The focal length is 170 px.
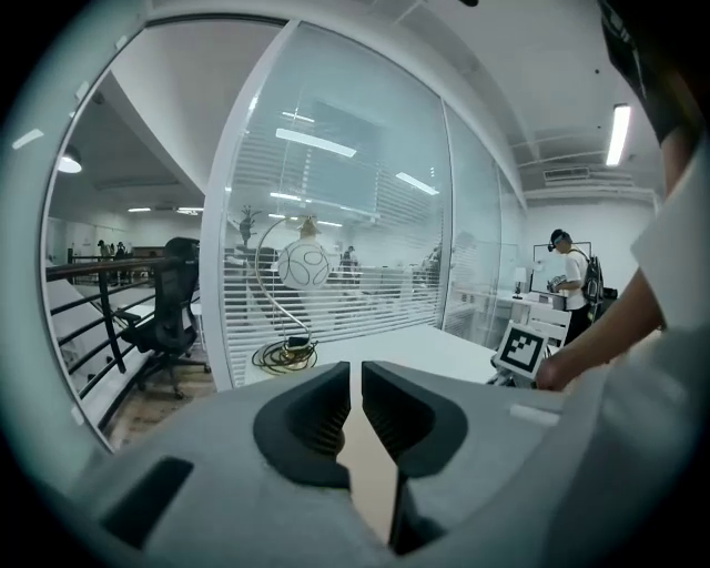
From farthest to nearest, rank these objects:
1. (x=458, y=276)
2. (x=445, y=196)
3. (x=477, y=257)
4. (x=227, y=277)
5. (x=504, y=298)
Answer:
(x=504, y=298) → (x=477, y=257) → (x=458, y=276) → (x=445, y=196) → (x=227, y=277)

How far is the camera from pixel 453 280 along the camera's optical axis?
0.945 meters

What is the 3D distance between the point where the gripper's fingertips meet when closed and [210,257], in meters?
0.501

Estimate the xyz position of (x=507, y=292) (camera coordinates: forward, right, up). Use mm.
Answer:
(1662, 1883, -142)

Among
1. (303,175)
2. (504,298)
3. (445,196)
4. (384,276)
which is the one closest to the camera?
(303,175)

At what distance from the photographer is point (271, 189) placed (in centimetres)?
46.0

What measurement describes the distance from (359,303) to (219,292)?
49.2 cm

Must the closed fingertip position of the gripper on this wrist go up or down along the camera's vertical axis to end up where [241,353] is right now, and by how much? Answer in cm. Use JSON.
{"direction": "down", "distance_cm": 18.3}

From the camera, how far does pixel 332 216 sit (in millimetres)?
577

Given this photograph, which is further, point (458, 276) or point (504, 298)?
point (504, 298)

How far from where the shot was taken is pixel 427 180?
0.772m

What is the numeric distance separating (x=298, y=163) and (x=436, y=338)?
859 mm

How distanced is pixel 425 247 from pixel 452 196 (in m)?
0.413

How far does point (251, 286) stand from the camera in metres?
0.472

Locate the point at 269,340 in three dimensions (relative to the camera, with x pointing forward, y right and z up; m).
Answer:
(0.505, -0.289, -0.197)

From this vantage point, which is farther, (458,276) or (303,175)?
(458,276)

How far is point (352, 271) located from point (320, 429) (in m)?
0.582

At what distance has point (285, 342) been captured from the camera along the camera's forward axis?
0.457 m

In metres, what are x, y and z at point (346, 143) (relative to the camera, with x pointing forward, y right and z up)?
(0.550, -0.036, 0.540)

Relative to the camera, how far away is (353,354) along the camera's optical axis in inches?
20.24

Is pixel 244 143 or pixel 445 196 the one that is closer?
pixel 244 143

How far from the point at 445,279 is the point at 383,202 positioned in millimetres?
586

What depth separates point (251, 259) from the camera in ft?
1.521

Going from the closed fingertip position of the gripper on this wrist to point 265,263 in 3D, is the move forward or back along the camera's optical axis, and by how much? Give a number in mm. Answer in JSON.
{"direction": "forward", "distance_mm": 370}

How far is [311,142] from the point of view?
488mm

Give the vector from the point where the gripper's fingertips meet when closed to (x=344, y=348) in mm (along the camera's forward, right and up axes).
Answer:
(438, -47, -179)

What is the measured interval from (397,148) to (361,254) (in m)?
0.558
